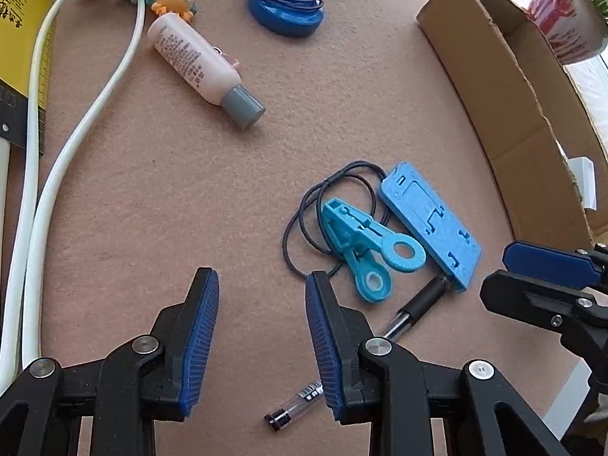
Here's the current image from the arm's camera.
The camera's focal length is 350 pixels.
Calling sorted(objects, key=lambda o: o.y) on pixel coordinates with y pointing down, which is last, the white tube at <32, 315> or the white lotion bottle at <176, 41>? the white tube
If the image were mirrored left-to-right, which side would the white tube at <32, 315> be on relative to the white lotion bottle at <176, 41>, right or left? right
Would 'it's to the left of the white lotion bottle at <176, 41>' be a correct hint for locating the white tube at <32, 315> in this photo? yes
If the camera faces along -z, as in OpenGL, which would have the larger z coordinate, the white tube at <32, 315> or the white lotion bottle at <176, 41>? the white tube
